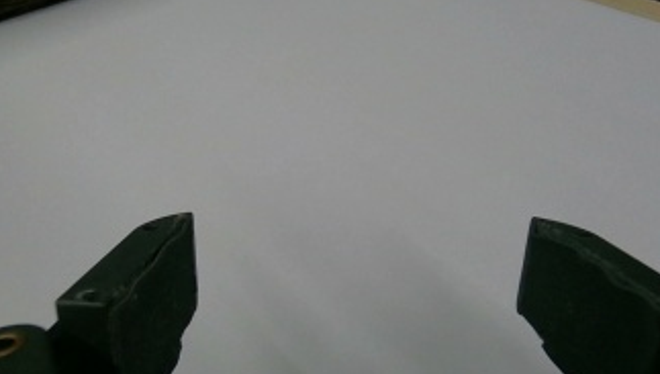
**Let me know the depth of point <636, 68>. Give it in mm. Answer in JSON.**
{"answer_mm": 303}

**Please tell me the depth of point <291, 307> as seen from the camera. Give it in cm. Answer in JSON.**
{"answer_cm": 18.3}

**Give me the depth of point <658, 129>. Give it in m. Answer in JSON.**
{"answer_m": 0.259}

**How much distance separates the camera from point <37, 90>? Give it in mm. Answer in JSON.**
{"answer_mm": 289}

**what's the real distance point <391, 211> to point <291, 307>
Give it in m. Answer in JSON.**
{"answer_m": 0.070}

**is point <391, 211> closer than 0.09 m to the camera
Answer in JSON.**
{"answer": false}

